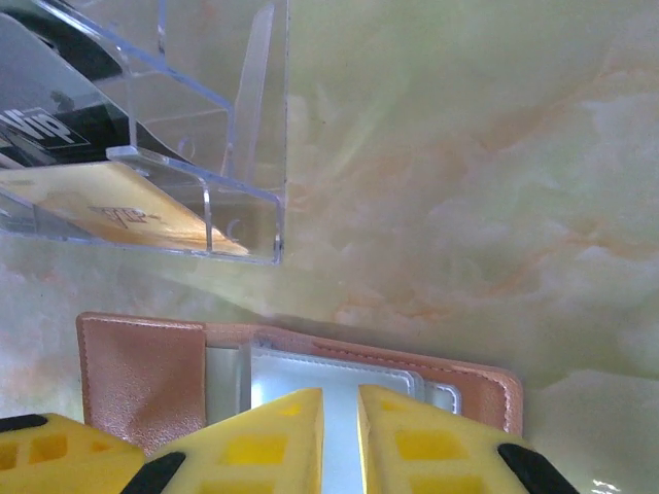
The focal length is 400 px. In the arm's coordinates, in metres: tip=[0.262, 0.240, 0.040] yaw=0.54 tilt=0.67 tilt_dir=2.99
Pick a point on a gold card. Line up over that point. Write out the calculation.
Gold card: pixel (124, 211)
Spot straight below the gripper: (382, 374)
Offset right in the image ≈ -0.076 m
Offset up in the image ≈ 0.049 m
Image right, in the arm's axes = (cos(yaw), sin(yaw)) = (cos(0.54), sin(0.54)) = (0.858, 0.514)
Image up, in the arm's axes = (-sin(yaw), cos(yaw)) = (-0.514, 0.858)
Move = offset right · image right + offset up · image up = -0.076 · (0.858, 0.514) + 0.049 · (-0.514, 0.858) = (-0.090, 0.003) m
New position = tip + move = (0.262, 0.240) + (-0.090, 0.003) = (0.172, 0.243) m
Length of the move = √((-0.090)² + 0.003²) = 0.090 m
Lined up before moving (within 0.02 m)? 0.090 ≥ 0.02, so no
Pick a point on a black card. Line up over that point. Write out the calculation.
Black card: pixel (62, 113)
Spot straight below the gripper: (382, 374)
Offset right in the image ≈ -0.063 m
Offset up in the image ≈ 0.073 m
Image right, in the arm's axes = (cos(yaw), sin(yaw)) = (cos(0.54), sin(0.54)) = (0.858, 0.514)
Image up, in the arm's axes = (-sin(yaw), cos(yaw)) = (-0.514, 0.858)
Move = offset right · image right + offset up · image up = -0.063 · (0.858, 0.514) + 0.073 · (-0.514, 0.858) = (-0.092, 0.030) m
New position = tip + move = (0.262, 0.240) + (-0.092, 0.030) = (0.170, 0.270) m
Length of the move = √((-0.092)² + 0.030²) = 0.097 m
Lined up before moving (within 0.02 m)? 0.097 ≥ 0.02, so no
